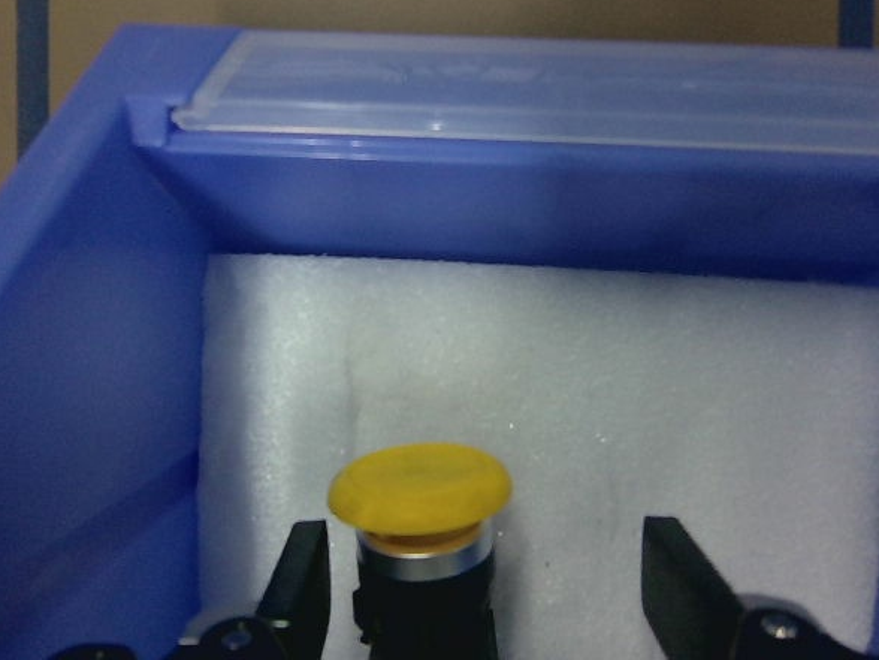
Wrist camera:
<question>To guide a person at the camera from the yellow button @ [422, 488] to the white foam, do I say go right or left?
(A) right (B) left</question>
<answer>A</answer>
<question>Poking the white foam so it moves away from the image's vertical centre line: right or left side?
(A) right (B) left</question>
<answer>B</answer>
